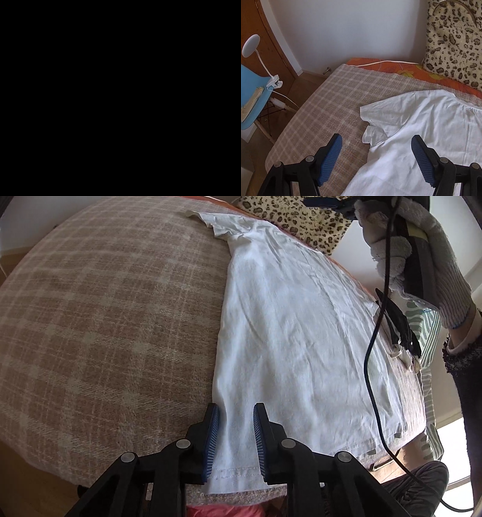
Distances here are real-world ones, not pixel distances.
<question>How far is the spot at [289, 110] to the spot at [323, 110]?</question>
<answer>0.655 metres.</answer>
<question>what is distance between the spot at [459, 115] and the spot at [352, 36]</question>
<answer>0.612 metres.</answer>
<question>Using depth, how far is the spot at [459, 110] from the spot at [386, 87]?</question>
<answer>0.225 metres.</answer>
